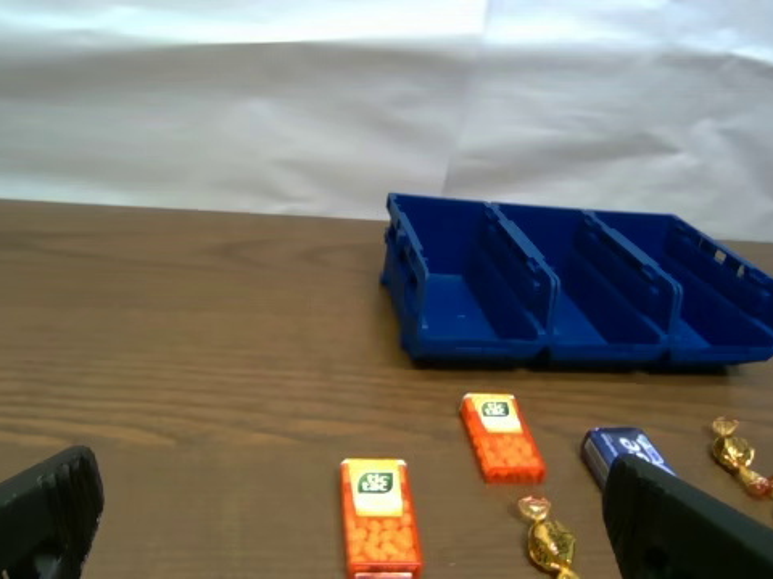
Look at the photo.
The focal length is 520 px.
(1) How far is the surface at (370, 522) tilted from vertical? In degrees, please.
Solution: 84°
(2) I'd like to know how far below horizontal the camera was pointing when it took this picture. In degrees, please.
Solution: 30°
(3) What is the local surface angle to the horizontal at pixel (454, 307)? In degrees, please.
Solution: 1°
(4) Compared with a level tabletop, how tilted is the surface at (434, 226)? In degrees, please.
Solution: 89°
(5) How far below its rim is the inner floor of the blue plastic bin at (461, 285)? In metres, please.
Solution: 0.08 m
